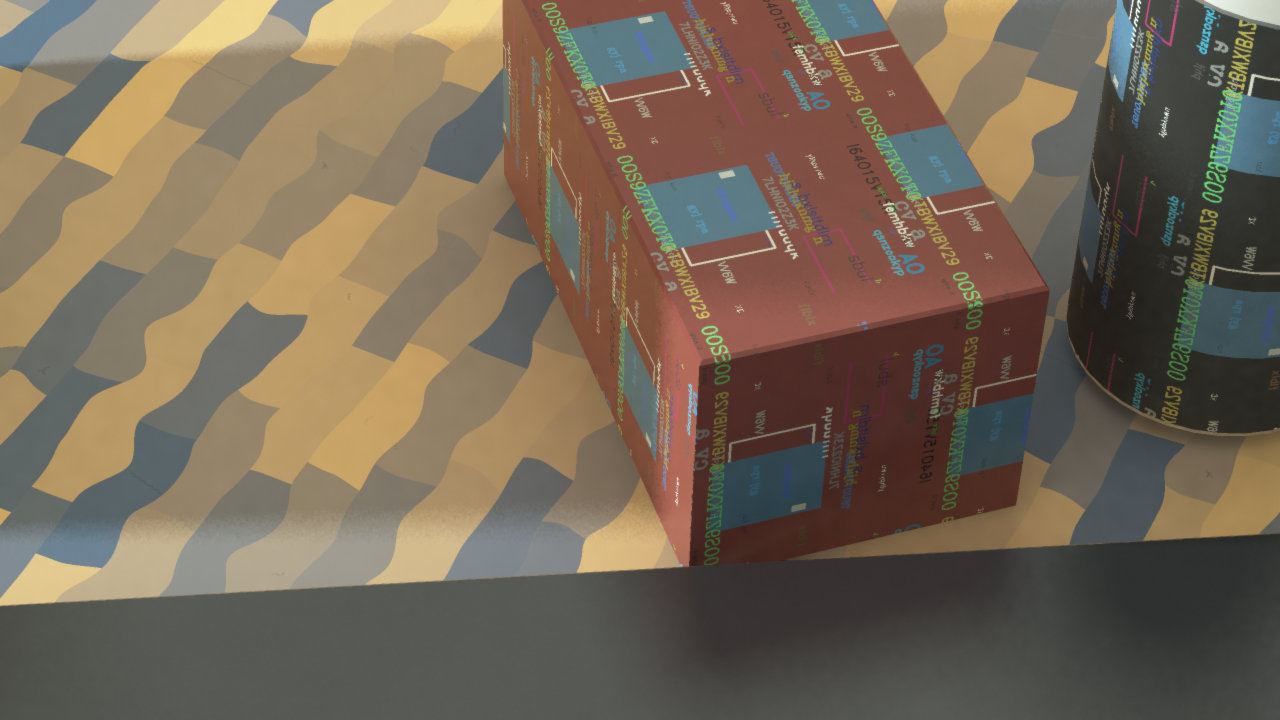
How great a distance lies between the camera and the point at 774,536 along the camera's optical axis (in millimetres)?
665

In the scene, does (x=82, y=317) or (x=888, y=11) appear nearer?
(x=82, y=317)

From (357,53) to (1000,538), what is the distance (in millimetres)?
218

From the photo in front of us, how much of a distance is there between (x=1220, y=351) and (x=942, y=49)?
14.8cm

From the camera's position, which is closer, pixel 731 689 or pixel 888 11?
pixel 731 689

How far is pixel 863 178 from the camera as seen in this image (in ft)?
2.169

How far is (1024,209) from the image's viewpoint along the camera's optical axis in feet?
2.474

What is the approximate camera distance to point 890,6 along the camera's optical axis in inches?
31.82

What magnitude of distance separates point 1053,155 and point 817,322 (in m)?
0.159

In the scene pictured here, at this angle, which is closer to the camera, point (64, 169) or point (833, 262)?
point (833, 262)

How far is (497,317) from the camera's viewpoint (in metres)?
0.723

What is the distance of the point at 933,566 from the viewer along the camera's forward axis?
656 millimetres

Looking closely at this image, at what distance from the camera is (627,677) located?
0.633 metres

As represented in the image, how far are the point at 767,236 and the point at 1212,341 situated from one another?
4.05 inches

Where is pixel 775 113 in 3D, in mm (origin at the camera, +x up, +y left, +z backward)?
(53, -29, -675)

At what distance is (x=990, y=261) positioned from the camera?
0.644m

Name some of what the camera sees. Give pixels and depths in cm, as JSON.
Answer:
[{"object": "box", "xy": [773, 267], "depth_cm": 64.1}]

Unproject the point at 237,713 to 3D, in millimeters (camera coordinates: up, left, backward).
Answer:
(-70, 79, -624)
